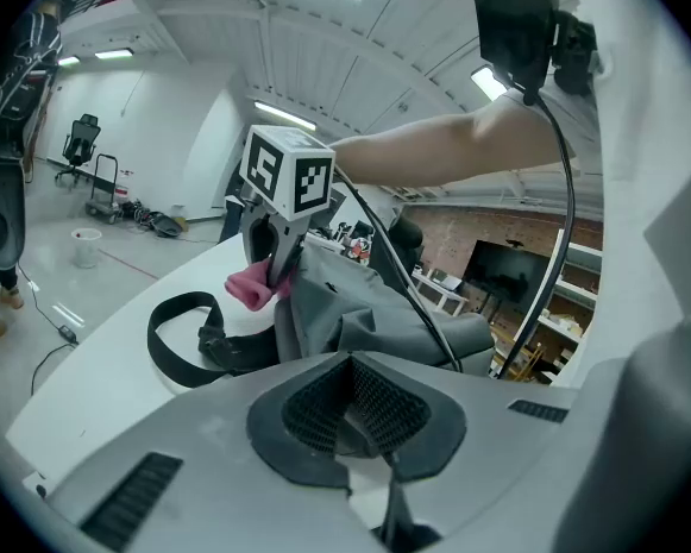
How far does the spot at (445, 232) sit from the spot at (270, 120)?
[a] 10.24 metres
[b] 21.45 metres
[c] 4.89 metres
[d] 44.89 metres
c
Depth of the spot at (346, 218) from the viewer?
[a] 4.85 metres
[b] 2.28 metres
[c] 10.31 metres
a
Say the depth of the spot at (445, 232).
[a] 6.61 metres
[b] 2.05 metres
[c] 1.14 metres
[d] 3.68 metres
d
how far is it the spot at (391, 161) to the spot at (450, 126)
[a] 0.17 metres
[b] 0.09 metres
b
